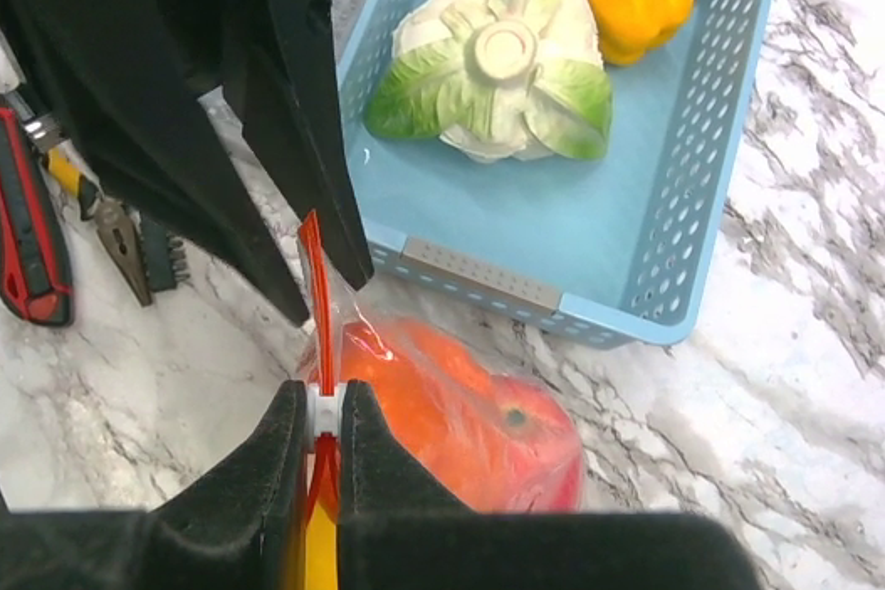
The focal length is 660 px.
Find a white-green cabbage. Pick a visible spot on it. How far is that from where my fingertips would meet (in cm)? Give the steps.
Where the fingertips would meet: pixel (331, 397), depth ~ 14.9 cm
White-green cabbage: pixel (497, 69), depth ~ 34.9 cm
Ahead = object depth - fingertip depth = 34.9 - 14.9 = 20.0 cm
Right of the fingertips ~ 8.0 cm
Down from the fingertips ~ -14.7 cm
Straight-line distance = sqrt(ahead**2 + right**2 + down**2) = sqrt(20.0**2 + 8.0**2 + (-14.7)**2) = 26.1 cm
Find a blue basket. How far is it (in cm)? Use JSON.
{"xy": [591, 254], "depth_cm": 41.0}
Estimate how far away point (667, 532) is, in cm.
3.4
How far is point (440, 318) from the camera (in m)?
0.397
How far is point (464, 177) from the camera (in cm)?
41.9
